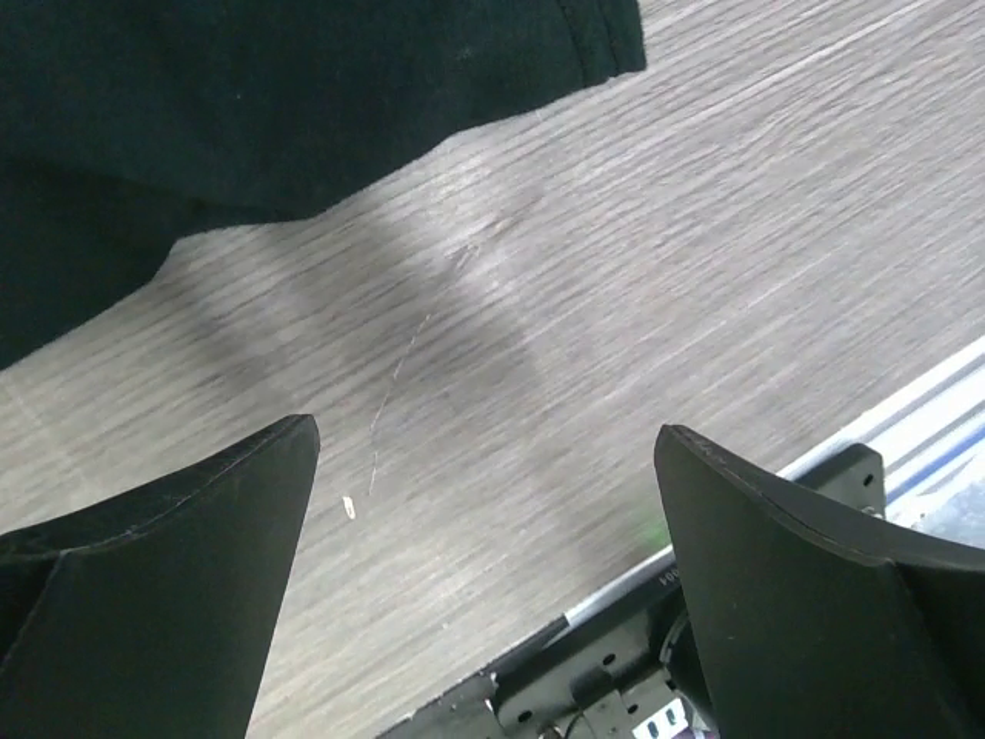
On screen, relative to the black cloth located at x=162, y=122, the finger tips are lower.
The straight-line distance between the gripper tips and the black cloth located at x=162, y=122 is 9.7cm.
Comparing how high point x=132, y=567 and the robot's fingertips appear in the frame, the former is lower.
